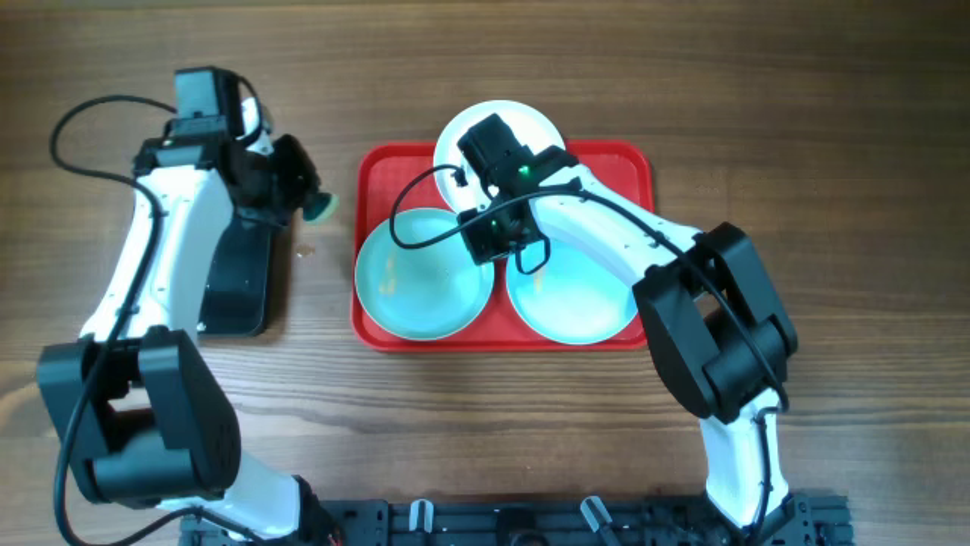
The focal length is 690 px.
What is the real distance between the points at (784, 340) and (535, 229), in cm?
25.6
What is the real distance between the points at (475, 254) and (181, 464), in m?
0.45
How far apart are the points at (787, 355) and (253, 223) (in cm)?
55.6
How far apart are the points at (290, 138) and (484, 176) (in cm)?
21.4
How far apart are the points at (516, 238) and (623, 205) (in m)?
0.23
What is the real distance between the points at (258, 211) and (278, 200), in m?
0.03
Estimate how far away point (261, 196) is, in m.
0.71
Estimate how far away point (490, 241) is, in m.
0.83
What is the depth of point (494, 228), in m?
0.81
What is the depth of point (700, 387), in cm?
50.5
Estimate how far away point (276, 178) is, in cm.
72.9
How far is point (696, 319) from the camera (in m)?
0.50
